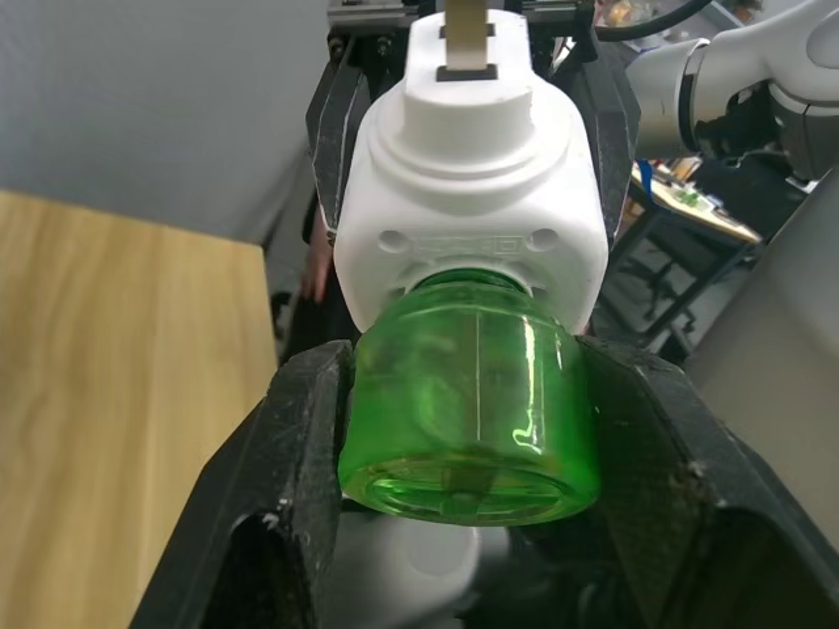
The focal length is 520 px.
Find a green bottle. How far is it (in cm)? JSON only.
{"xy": [469, 431], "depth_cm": 7.2}
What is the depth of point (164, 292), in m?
0.474
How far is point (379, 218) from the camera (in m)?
0.092
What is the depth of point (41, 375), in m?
0.363
